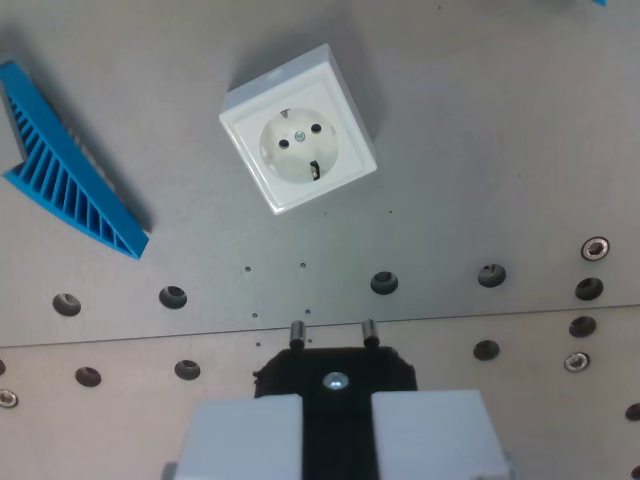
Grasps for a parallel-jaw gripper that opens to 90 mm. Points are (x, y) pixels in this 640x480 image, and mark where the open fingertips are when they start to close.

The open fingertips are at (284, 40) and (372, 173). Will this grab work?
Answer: Yes

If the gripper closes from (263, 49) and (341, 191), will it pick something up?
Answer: Yes

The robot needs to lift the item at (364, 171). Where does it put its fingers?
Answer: [[233, 158], [371, 92]]

